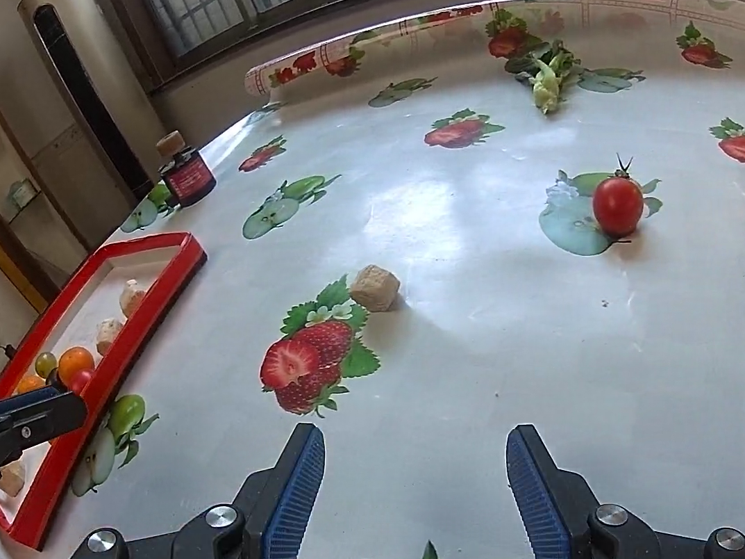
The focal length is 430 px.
Query: If the small red tomato @ 617,204 rolls and bumps the loose beige block @ 375,286, does the loose beige block @ 375,286 get pushed right or left as the camera sees it?
Result: Left
Query: If a box is put right beside the small red tomato @ 617,204 on its left-hand side in the picture, is it horizontally closer to the loose beige block @ 375,286 than the small red tomato @ 617,204 is?
Result: Yes
